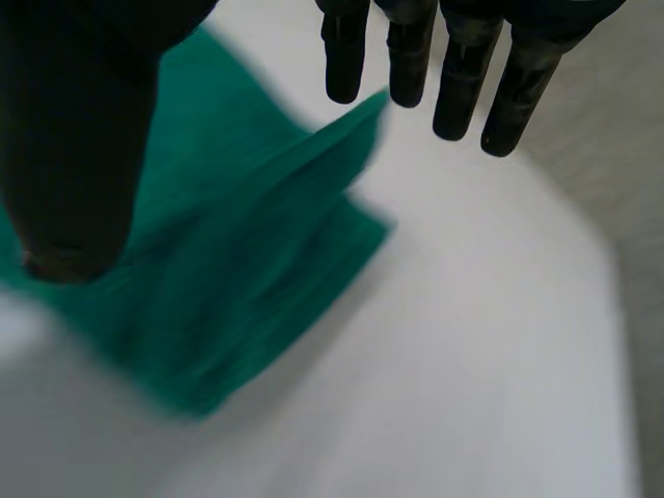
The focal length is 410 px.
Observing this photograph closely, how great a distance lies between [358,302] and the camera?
0.245m

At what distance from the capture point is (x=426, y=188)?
0.376m

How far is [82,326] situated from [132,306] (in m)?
0.019

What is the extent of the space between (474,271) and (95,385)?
0.939 ft

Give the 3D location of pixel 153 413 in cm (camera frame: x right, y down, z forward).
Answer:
(-6.6, 6.3, 15.3)

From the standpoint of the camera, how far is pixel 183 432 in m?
0.155

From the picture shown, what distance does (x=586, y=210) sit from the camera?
1.924 feet

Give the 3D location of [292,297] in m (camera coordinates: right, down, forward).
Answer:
(-0.019, 0.027, 0.215)

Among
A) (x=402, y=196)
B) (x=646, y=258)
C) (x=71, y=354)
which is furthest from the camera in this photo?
(x=646, y=258)

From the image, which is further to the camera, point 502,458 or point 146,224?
point 502,458

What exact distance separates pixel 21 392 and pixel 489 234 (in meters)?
0.373

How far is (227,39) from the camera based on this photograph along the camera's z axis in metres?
0.324

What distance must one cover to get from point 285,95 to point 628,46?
439 mm

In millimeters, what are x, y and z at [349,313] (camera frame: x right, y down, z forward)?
(12, 39, 236)

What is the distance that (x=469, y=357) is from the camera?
27.7 centimetres

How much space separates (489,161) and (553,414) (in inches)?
12.73

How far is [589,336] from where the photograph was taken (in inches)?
15.92

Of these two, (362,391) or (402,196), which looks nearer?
(362,391)

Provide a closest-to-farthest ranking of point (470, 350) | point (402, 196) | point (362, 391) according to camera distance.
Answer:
point (362, 391) < point (470, 350) < point (402, 196)

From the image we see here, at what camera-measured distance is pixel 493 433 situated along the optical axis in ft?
0.819

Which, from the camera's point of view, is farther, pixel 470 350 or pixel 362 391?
pixel 470 350

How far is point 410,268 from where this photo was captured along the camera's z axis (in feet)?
0.963

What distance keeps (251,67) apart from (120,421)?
0.268 meters
